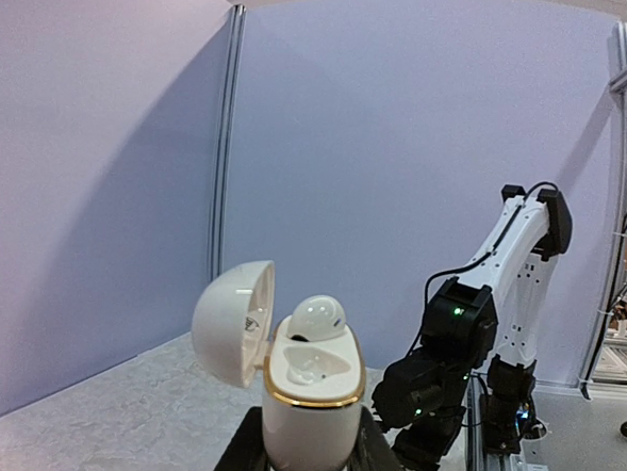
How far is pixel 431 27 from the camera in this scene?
2.455 ft

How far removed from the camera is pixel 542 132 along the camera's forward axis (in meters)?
0.682

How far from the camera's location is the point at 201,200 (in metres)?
0.943

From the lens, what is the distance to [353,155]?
2.789 feet

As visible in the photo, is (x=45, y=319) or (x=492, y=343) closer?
(x=492, y=343)

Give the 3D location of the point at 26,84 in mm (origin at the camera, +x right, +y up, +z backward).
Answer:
(-469, 247, -427)

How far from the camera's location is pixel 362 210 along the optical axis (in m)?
0.854

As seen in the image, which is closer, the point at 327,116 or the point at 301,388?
the point at 301,388

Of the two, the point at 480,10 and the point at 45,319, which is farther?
the point at 480,10

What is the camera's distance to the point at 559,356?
0.697m

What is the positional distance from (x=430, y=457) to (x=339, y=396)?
406 millimetres

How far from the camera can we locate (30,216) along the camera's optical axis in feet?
1.576

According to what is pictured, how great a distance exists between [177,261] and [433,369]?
70.3cm

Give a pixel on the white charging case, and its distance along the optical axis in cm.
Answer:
(310, 411), 7.0 cm

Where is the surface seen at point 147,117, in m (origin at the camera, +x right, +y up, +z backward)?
(-0.363, 0.258, -0.709)

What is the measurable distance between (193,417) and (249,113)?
760mm

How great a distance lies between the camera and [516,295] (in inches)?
20.47

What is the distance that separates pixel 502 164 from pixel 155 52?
81.3 cm
